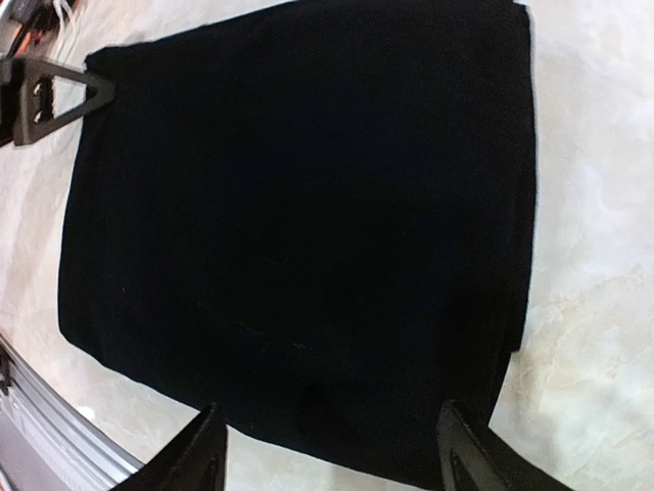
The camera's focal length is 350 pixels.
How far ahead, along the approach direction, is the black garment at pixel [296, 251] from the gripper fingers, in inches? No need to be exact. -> Looks like 4 in.
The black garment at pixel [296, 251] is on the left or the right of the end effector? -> Left, judging by the image.
